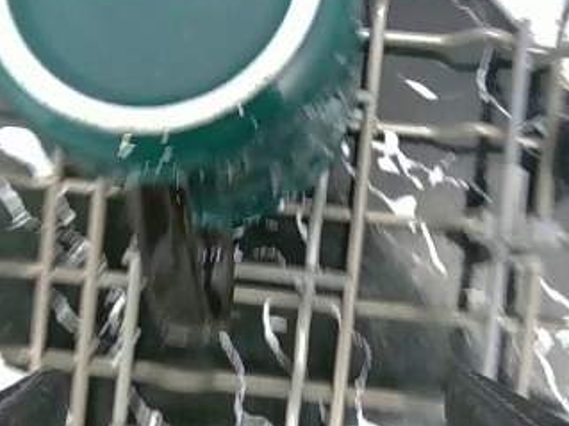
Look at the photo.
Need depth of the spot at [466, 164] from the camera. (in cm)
23.3
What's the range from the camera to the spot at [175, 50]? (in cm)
13.8
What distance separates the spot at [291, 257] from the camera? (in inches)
9.1
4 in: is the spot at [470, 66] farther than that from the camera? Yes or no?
yes
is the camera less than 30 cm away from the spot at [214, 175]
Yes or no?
yes
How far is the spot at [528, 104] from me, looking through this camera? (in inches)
9.0
